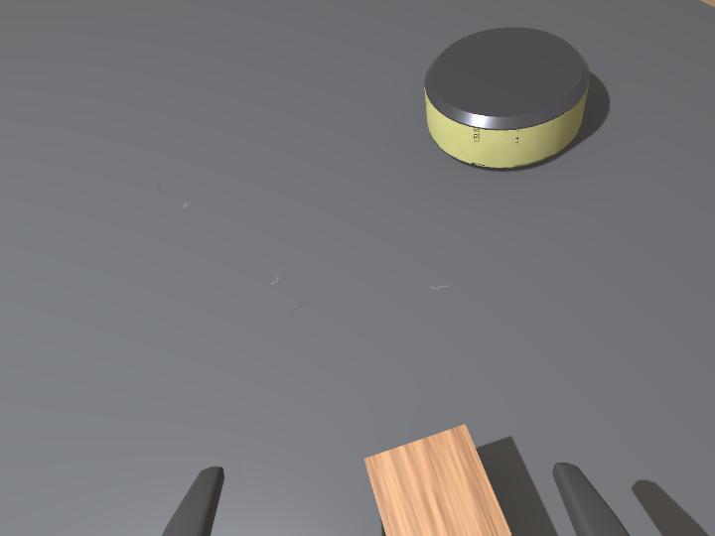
[request] The can @ column 505, row 97 is less than 0.6m from camera, true? Answer yes or no.
[reply] yes
[request] From the camera's point of view, which is nearer: point column 370, row 358 or the block @ column 435, row 488?
[reply] the block @ column 435, row 488
[request] Point column 7, row 209 is how far from the camera in m?
[reply] ~0.347m
[request] Which object has the greater depth, point column 554, row 41 or point column 380, row 33?
[reply] point column 380, row 33
[request] distance from point column 7, row 209 to the can @ column 505, row 97 in m?
[reply] ~0.305m
